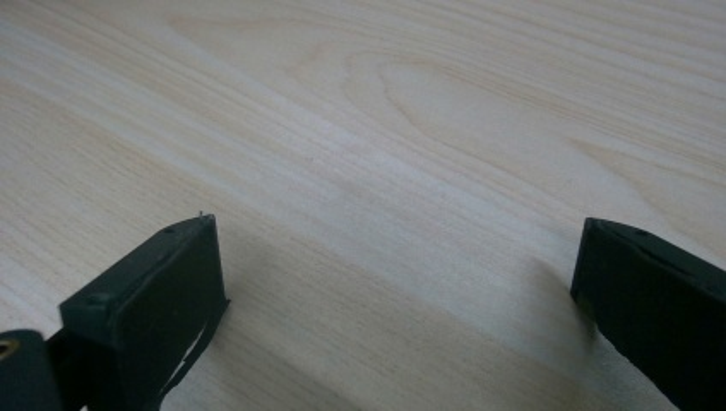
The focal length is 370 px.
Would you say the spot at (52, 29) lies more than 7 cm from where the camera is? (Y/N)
Y

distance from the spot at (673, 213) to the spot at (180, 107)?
roughly 15.8 cm

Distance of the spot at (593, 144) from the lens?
roughly 11.8 cm

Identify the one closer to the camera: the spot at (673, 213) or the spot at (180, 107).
the spot at (673, 213)

